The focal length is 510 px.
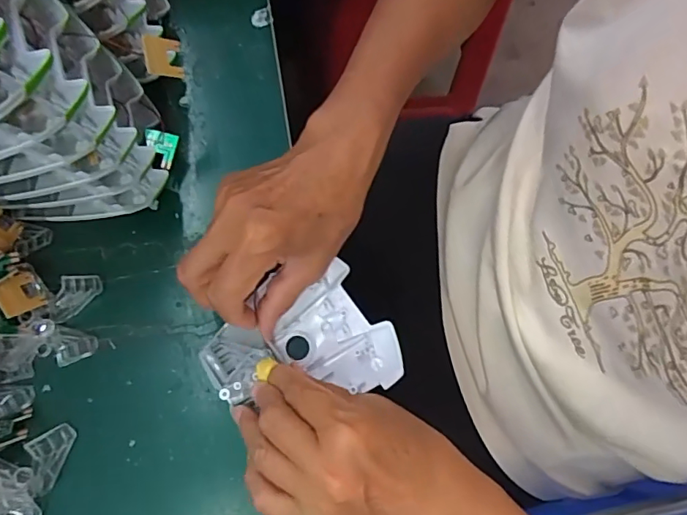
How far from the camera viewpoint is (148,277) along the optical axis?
0.34m

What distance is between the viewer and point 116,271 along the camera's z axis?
0.34 metres

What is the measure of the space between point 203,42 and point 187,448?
31.4cm

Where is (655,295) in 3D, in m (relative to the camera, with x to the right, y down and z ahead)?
(0.161, 0.020, 0.274)

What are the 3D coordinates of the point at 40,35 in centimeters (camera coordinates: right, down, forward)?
(-16.6, -12.2, 26.7)

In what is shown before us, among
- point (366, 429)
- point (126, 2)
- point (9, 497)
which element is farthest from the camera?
point (126, 2)

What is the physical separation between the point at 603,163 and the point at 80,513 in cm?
36.2

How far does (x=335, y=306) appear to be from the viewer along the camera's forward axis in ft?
1.08

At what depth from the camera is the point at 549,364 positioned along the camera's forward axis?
14.42 inches

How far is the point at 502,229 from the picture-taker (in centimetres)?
39.5

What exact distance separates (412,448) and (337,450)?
4.0 centimetres

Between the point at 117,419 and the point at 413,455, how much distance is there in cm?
18.7

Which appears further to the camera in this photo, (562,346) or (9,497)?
(562,346)

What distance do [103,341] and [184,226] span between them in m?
0.10

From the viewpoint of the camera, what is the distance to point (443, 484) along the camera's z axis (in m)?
0.25

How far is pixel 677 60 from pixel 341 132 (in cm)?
16.2

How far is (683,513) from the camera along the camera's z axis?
370 mm

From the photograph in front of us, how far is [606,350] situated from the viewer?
12.83 inches

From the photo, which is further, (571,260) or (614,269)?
(571,260)

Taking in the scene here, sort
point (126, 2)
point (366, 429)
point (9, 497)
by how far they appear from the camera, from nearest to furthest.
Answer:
point (366, 429) → point (9, 497) → point (126, 2)

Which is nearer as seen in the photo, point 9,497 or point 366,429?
point 366,429

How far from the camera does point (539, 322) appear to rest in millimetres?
371

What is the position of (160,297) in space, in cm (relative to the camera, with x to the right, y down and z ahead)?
(-12.5, 2.7, 33.9)
